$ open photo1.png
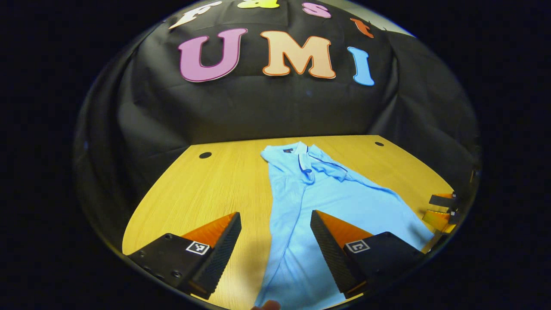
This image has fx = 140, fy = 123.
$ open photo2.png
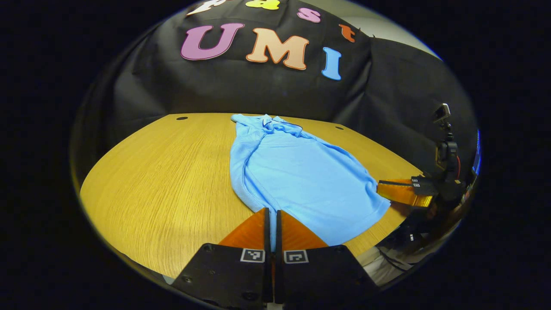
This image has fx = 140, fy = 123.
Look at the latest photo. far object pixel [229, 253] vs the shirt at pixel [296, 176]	shirt at pixel [296, 176]
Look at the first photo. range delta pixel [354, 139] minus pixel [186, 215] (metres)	0.378
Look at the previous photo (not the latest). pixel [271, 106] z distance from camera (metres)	0.542
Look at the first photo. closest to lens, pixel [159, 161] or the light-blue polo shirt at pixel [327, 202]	light-blue polo shirt at pixel [327, 202]
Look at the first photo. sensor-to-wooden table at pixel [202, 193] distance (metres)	0.298
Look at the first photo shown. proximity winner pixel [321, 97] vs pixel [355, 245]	pixel [355, 245]
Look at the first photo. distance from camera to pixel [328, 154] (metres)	0.477
